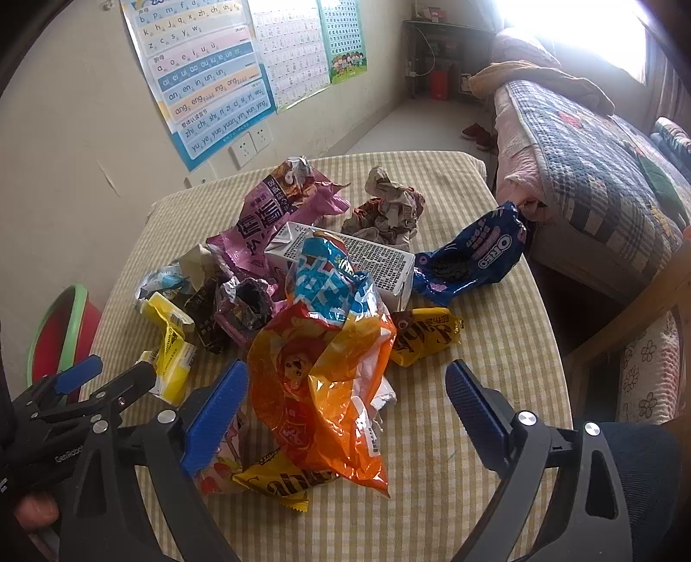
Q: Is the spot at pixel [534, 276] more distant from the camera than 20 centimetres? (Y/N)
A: Y
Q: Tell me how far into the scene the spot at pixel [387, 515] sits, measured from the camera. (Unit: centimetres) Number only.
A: 12.9
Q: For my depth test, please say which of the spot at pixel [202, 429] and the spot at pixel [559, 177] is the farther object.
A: spot at pixel [559, 177]
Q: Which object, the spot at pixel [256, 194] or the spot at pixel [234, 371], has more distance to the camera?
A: spot at pixel [256, 194]
